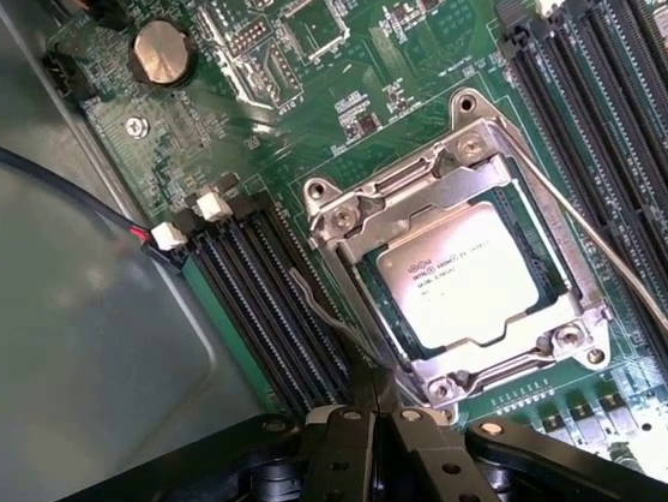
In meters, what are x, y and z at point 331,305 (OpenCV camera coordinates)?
(-0.001, 0.020, 0.174)

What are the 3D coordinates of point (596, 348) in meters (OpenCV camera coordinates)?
(0.089, 0.033, 0.158)

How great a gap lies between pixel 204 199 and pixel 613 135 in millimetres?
128

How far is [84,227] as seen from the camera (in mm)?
154

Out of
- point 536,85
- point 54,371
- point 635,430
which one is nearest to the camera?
point 54,371

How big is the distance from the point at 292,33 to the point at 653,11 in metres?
0.107

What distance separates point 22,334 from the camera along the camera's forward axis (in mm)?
117

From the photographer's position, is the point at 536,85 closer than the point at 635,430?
Yes

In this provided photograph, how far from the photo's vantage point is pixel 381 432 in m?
0.113

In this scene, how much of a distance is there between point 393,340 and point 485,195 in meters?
0.059

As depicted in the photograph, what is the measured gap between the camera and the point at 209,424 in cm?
16.2

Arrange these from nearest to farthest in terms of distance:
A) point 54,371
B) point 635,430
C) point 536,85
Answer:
point 54,371 < point 536,85 < point 635,430

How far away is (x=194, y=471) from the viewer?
85mm

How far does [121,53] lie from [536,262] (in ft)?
0.527

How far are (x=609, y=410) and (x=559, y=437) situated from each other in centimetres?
2.0

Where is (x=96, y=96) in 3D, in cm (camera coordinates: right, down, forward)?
(-8.8, -5.7, 17.4)

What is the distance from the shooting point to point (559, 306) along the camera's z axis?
15.2cm

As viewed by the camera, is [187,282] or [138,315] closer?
[138,315]

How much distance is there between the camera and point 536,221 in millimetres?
148

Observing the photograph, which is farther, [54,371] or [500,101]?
[500,101]

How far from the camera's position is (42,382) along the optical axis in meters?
0.116

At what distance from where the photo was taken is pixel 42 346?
0.396ft

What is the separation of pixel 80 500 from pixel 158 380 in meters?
0.076
